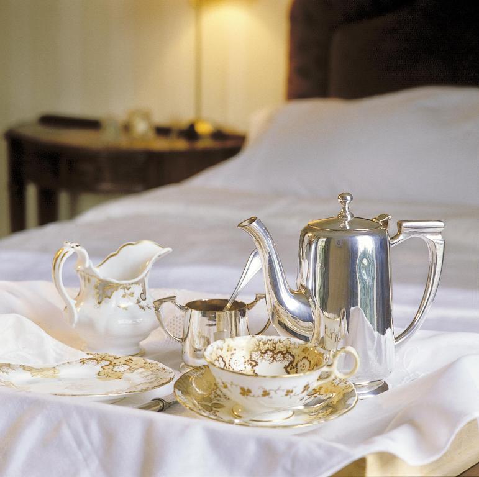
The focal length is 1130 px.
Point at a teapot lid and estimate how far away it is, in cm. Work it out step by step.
Location: (345, 218)
Endpoints: (309, 222), (380, 223)
Size in pixels = sqrt((380 - 309)^2 + (223 - 222)^2) = 71 px
Real size: about 6.2 cm
Distance = focal length * real size / size in pixels = 1130 * 6.2 / 71 = 98.7 cm
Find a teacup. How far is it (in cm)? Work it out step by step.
Location: (273, 371)
Endpoints: (209, 368), (356, 369)
Size in pixels = sqrt((356 - 209)^2 + (369 - 368)^2) = 147 px
Real size: about 11.8 cm
Distance = focal length * real size / size in pixels = 1130 * 11.8 / 147 = 90.7 cm
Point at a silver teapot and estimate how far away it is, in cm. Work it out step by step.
Location: (346, 286)
Endpoints: (245, 220), (415, 330)
Size in pixels = sqrt((415 - 245)^2 + (330 - 220)^2) = 202 px
Real size: about 17.4 cm
Distance = focal length * real size / size in pixels = 1130 * 17.4 / 202 = 97.3 cm
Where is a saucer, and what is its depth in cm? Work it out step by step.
Location: (229, 410)
Endpoints: (176, 397), (351, 408)
Size in pixels = sqrt((351 - 176)^2 + (408 - 397)^2) = 175 px
Real size: about 14.2 cm
Distance = focal length * real size / size in pixels = 1130 * 14.2 / 175 = 91.7 cm
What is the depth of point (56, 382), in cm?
98.1
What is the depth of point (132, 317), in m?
1.061
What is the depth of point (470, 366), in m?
0.943
